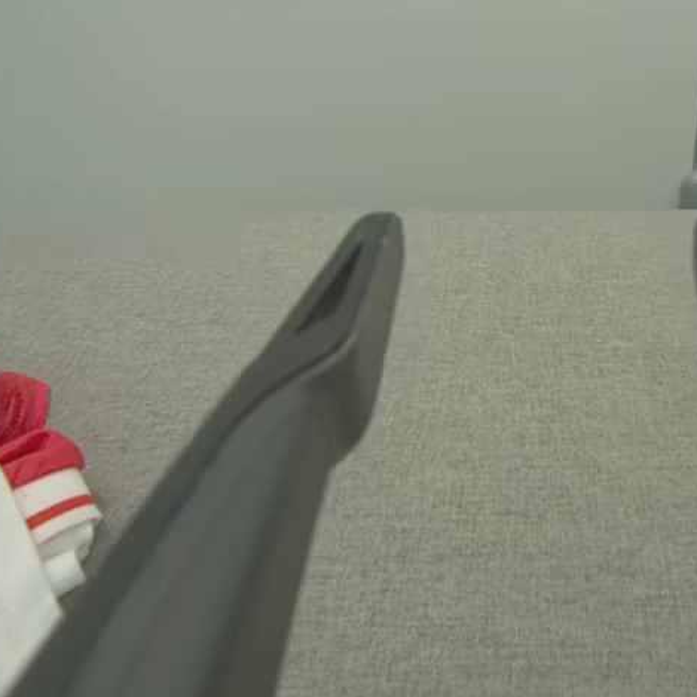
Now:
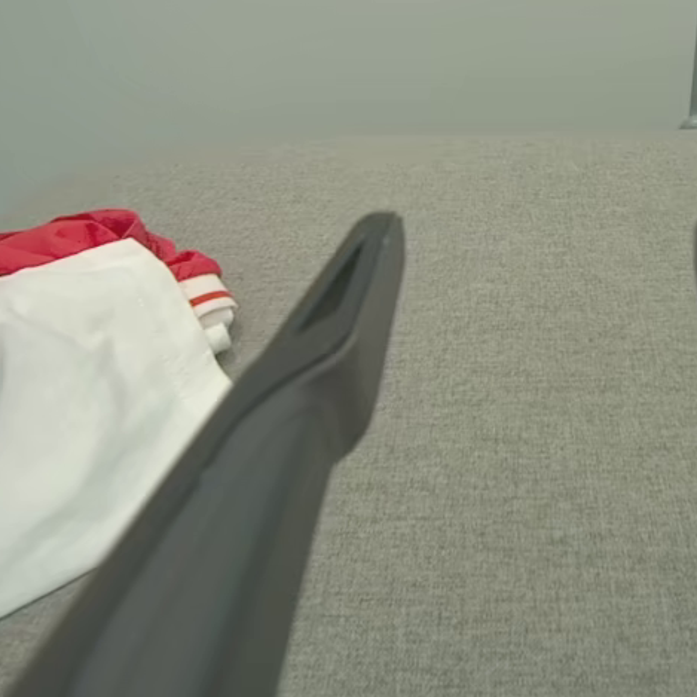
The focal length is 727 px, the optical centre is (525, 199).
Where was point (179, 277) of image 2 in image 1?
[16, 481]
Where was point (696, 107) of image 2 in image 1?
out of view
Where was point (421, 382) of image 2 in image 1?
[348, 649]
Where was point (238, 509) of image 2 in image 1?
on the gripper
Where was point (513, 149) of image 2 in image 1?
[492, 243]
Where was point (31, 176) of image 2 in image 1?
out of view
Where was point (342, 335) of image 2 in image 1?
on the gripper
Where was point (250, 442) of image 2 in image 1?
on the gripper
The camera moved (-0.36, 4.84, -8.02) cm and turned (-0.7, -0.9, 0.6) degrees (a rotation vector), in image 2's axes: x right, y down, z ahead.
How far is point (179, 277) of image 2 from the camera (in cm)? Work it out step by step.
In image 1: (16, 481)
Lens distortion: too large to triangulate
Depth by eye ≈ 28.7 cm
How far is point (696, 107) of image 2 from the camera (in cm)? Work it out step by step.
In image 1: out of view, so can't triangulate
Depth by eye ≈ 79.1 cm
